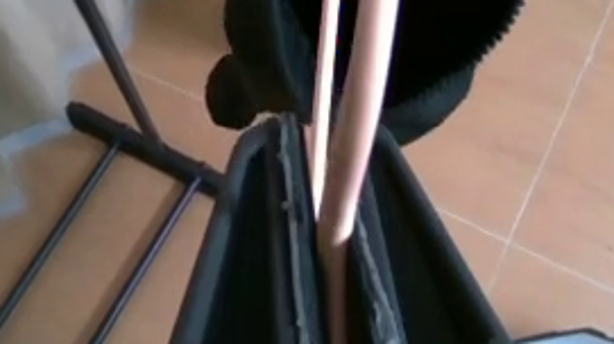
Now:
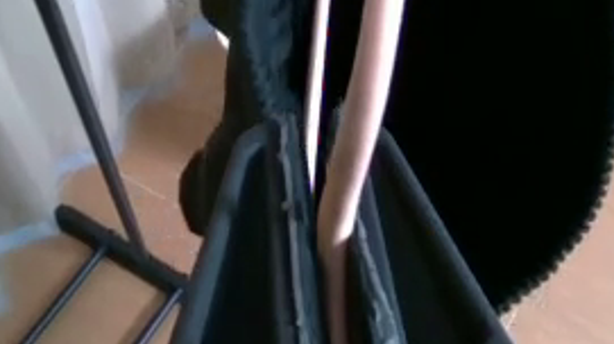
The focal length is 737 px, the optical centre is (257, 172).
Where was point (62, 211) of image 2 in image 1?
[73, 108]
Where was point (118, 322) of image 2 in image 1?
[140, 215]
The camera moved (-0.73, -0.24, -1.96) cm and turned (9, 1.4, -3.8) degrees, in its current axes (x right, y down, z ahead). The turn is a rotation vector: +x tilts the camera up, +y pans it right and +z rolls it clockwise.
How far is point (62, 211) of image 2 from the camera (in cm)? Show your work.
Same point in image 1: (73, 108)
Lens distortion: small
With the camera's turn undone = (73, 108) rotated by (-9, -1.4, 3.8) degrees = (55, 211)
Disparity in x = 55 − 62 = -7 px, too small to triangulate
Estimated depth ≈ 134.0 cm
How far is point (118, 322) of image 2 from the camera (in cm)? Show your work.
Same point in image 1: (140, 215)
Lens distortion: small
With the camera's turn undone = (140, 215) rotated by (-9, -1.4, 3.8) degrees = (112, 325)
Disparity in x = 112 − 118 = -6 px, too small to triangulate
Estimated depth ≈ 123.4 cm
